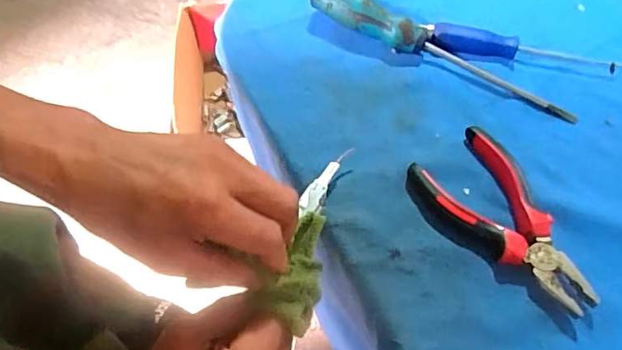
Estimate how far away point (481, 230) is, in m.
0.357
